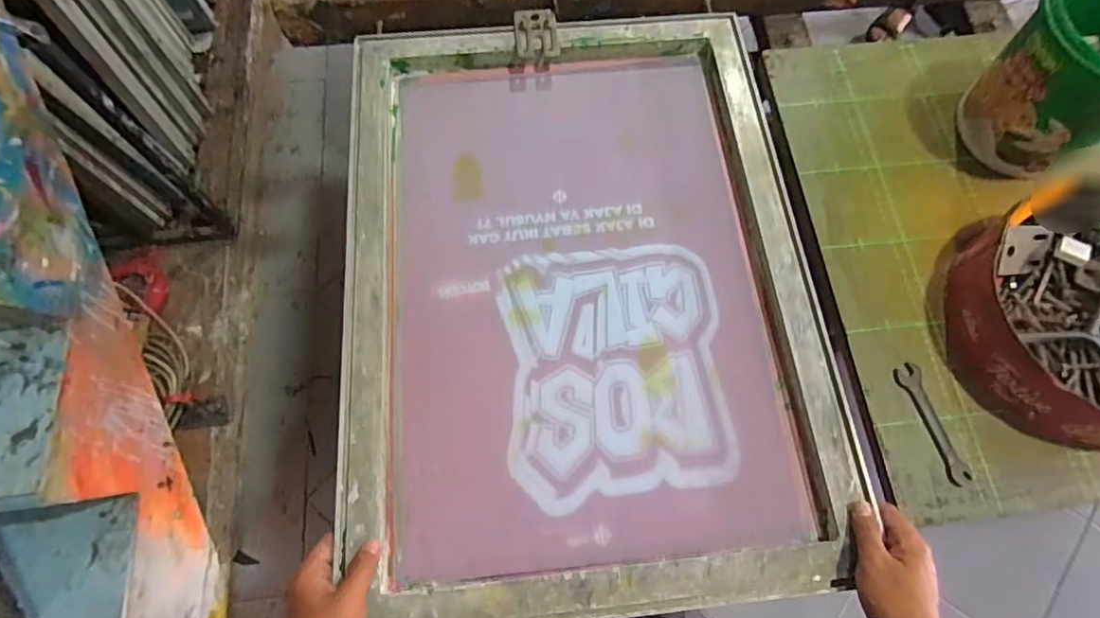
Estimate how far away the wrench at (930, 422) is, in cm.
55.5
